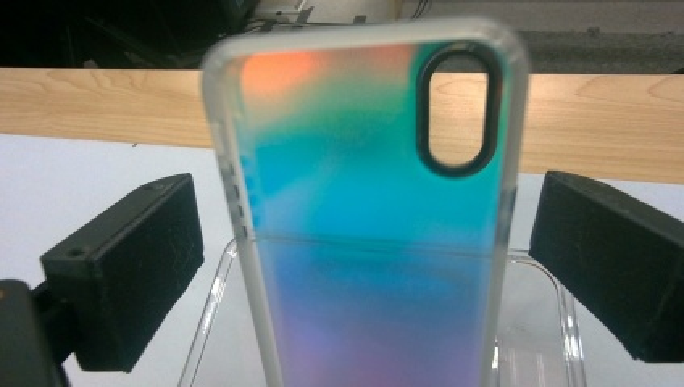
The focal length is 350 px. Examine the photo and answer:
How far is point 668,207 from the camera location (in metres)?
0.172

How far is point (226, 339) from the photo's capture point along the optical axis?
0.562 ft

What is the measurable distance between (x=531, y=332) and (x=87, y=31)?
159.2cm

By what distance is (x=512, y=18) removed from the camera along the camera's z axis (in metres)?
1.249

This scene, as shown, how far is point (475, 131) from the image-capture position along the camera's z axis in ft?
0.779

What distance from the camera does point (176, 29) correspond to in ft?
4.231

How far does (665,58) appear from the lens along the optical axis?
104.5 cm

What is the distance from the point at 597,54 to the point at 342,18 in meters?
0.917

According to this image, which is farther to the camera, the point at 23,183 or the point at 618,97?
the point at 23,183

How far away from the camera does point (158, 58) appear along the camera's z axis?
1.321 meters

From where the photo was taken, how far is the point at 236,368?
0.164 metres

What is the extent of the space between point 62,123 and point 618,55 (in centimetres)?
140.2

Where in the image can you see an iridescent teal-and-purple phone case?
[363, 210]

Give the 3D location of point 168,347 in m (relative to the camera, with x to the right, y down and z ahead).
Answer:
(-0.086, 0.077, 0.174)

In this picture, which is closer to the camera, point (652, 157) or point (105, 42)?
point (652, 157)

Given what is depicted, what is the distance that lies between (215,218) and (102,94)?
224 mm

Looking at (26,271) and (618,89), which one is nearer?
(26,271)

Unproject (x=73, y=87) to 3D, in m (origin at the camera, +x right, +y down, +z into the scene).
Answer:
(-0.266, -0.105, 0.346)
